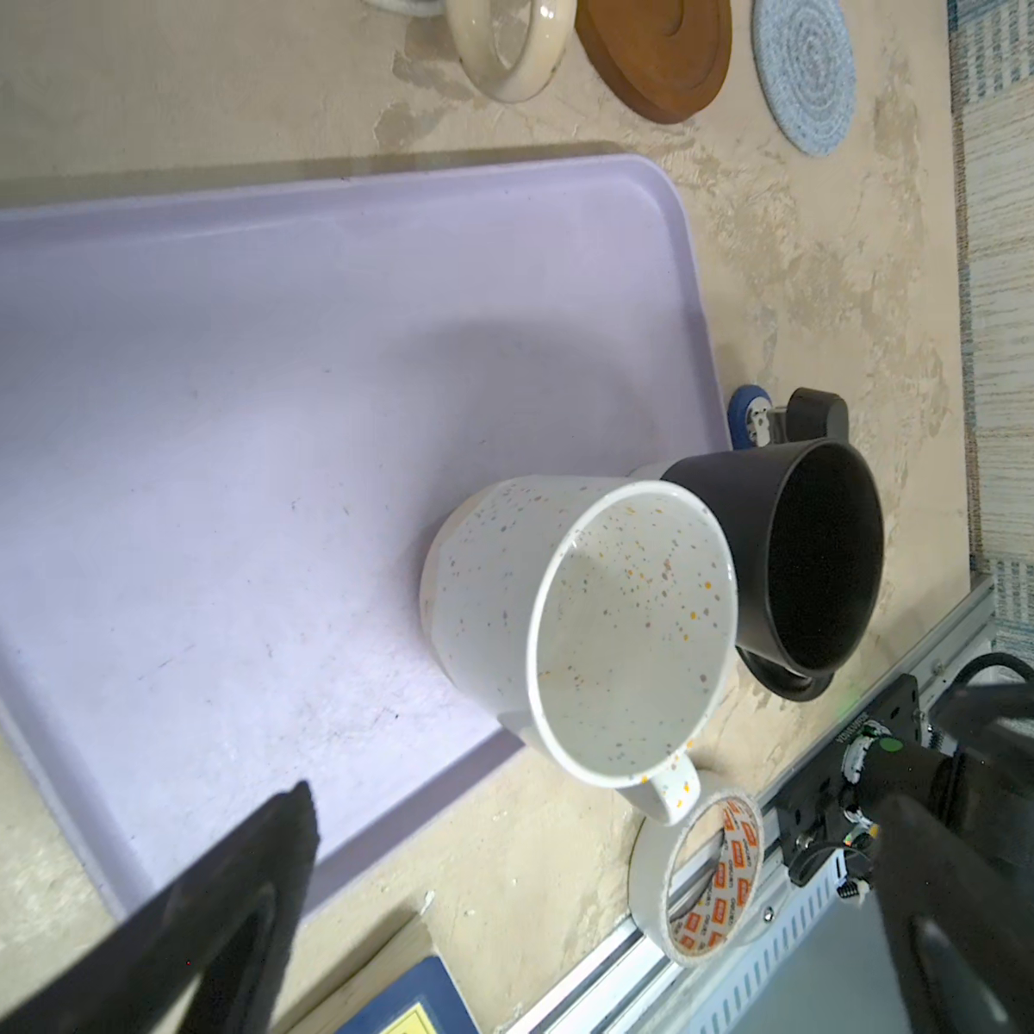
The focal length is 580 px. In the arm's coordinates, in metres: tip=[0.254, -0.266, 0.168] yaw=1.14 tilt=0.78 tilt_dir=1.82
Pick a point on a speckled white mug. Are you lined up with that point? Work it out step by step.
Speckled white mug: at (610, 694)
Where the gripper would land if it went straight down: (333, 646)
Error right in the picture: about 0.088 m
Error up in the picture: about -0.021 m
Picture right, in the arm's axes = (cos(yaw), sin(yaw)) = (cos(1.14), sin(1.14)) = (0.418, 0.909)
Picture up, in the arm's axes = (-sin(yaw), cos(yaw)) = (-0.909, 0.418)
Move = error right * picture right + error up * picture up = 0.088 * (0.418, 0.909) + (-0.021) * (-0.909, 0.418) = (0.056, 0.071) m
New position = tip + move = (0.254, -0.266) + (0.056, 0.071) = (0.310, -0.195) m
Length of the move = sqrt(0.056^2 + 0.071^2) = 0.090 m
Lined up (within 0.02 m)? 0.090 >= 0.02, so no
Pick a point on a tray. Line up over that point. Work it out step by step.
Tray: at (168, 414)
Where the gripper would land if it went straight down: (333, 646)
Error right in the picture: about -0.048 m
Error up in the picture: about 0.076 m
Picture right, in the arm's axes = (cos(yaw), sin(yaw)) = (cos(1.14), sin(1.14)) = (0.418, 0.909)
Picture up, in the arm's axes = (-sin(yaw), cos(yaw)) = (-0.909, 0.418)
Move = error right * picture right + error up * picture up = -0.048 * (0.418, 0.909) + 0.076 * (-0.909, 0.418) = (-0.089, -0.012) m
New position = tip + move = (0.254, -0.266) + (-0.089, -0.012) = (0.165, -0.278) m
Length of the move = sqrt((-0.089)^2 + (-0.012)^2) = 0.090 m
Lined up already (within 0.02 m)? 0.090 >= 0.02, so no
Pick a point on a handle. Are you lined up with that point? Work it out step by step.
Handle: at (667, 794)
Where the gripper would land if it went straight down: (333, 646)
Error right in the picture: about 0.089 m
Error up in the picture: about -0.047 m
Picture right, in the arm's axes = (cos(yaw), sin(yaw)) = (cos(1.14), sin(1.14)) = (0.418, 0.909)
Picture up, in the arm's axes = (-sin(yaw), cos(yaw)) = (-0.909, 0.418)
Move = error right * picture right + error up * picture up = 0.089 * (0.418, 0.909) + (-0.047) * (-0.909, 0.418) = (0.080, 0.061) m
New position = tip + move = (0.254, -0.266) + (0.080, 0.061) = (0.334, -0.205) m
Length of the move = sqrt(0.080^2 + 0.061^2) = 0.101 m
Lined up (within 0.02 m)? 0.101 >= 0.02, so no
